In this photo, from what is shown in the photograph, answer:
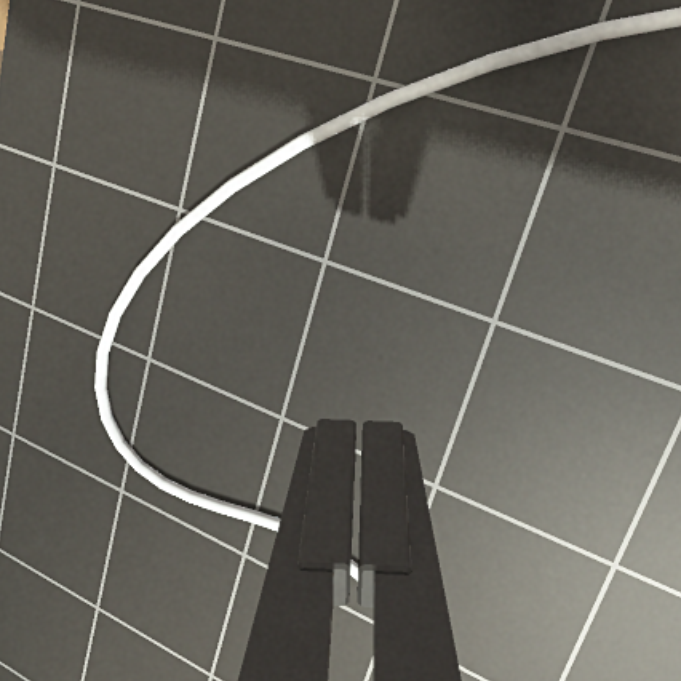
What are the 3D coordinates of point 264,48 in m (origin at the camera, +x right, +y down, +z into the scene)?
(-0.020, -0.078, 0.170)

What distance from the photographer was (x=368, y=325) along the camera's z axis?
17.3cm

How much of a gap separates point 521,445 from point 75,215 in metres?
0.151

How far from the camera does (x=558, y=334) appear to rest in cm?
15.5

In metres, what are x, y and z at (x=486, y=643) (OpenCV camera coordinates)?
(0.040, 0.083, 0.177)

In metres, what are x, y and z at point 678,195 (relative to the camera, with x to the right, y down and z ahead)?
(0.075, -0.032, 0.140)

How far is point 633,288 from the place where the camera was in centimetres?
14.7

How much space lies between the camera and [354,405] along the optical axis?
0.179 metres

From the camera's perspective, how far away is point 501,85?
15.0 cm

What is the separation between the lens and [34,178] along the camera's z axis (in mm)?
206

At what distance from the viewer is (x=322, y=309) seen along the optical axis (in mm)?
177

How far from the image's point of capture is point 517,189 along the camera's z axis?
0.501 feet

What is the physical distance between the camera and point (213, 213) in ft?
0.606
